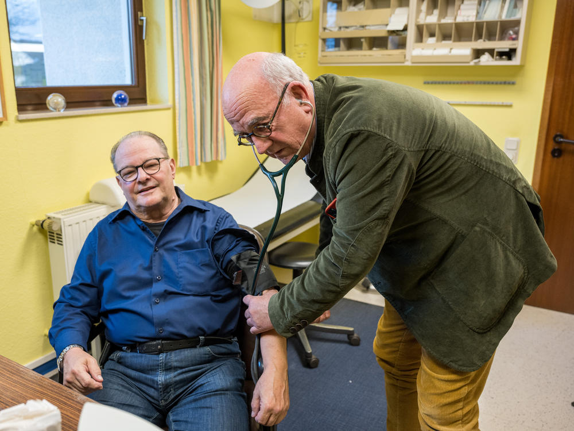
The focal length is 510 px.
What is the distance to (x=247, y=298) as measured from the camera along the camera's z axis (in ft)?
4.35

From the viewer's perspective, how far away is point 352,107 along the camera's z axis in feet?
3.46

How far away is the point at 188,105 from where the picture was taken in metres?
2.84

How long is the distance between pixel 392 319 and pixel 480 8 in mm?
2065

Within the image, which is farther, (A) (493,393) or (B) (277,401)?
(A) (493,393)

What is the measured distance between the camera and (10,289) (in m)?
2.14

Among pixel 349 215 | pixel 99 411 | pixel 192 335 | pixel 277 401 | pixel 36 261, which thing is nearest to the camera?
pixel 99 411

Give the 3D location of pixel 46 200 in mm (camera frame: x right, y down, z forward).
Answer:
(-1044, -63, 2207)

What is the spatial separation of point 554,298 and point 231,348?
7.94 feet

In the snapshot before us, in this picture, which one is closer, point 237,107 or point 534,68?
point 237,107

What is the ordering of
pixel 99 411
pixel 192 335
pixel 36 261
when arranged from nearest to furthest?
pixel 99 411
pixel 192 335
pixel 36 261

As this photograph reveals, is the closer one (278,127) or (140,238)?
(278,127)

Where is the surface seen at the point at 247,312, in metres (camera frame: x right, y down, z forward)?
(-0.10, 0.25, 1.32)

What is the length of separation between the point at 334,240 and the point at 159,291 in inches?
27.7

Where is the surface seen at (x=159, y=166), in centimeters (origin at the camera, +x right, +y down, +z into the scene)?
(-43, -16, 170)

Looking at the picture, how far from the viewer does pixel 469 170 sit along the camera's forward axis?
1.15m

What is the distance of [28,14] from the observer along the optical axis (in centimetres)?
222

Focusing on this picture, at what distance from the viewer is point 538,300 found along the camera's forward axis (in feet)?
10.5

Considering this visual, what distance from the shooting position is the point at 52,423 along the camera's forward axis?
0.70 meters

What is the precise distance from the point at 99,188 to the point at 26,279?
1.62ft

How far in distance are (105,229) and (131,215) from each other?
0.09 metres

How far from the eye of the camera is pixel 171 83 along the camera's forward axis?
2.79 metres

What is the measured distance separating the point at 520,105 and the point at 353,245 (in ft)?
7.97
